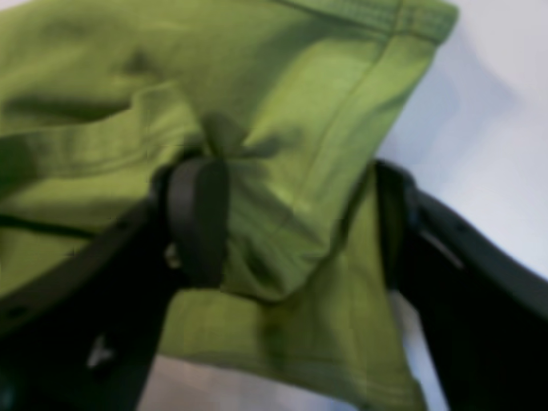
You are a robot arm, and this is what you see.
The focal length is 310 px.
- the surface at (505, 202) vs the surface at (443, 314) farther: surface at (505, 202)
- the surface at (208, 386) vs the surface at (504, 121) farther: surface at (208, 386)
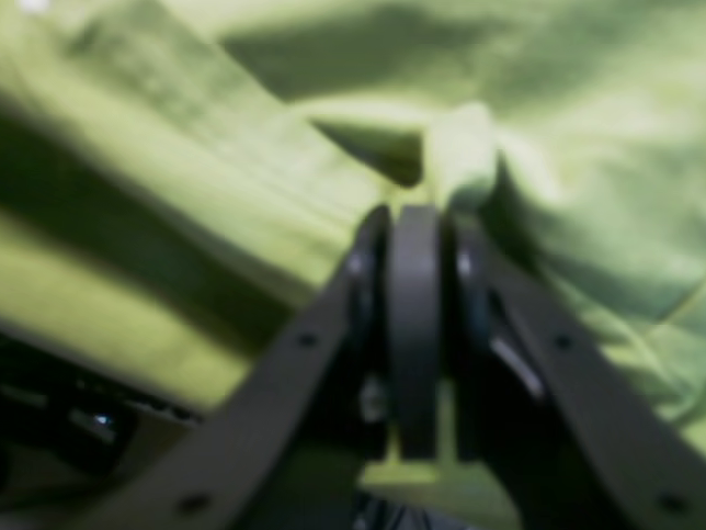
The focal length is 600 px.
- the surface at (135, 290) vs the surface at (622, 204) farther: surface at (135, 290)
- the surface at (288, 417) vs the surface at (91, 226) farther: surface at (91, 226)
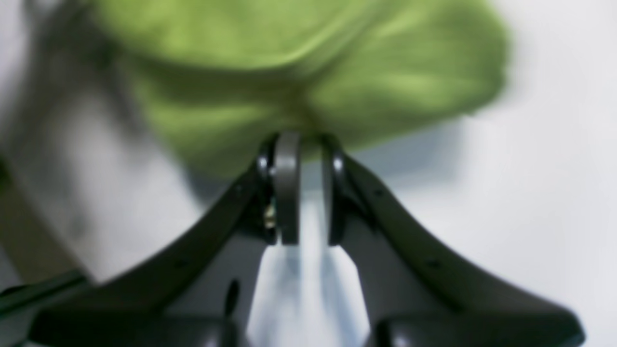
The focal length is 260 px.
- the surface at (590, 107) vs the surface at (293, 231) farther: surface at (590, 107)
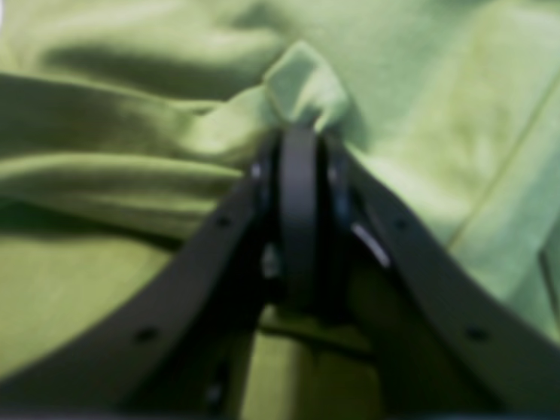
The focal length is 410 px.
- the surface at (477, 188) vs the surface at (104, 264) farther: surface at (104, 264)
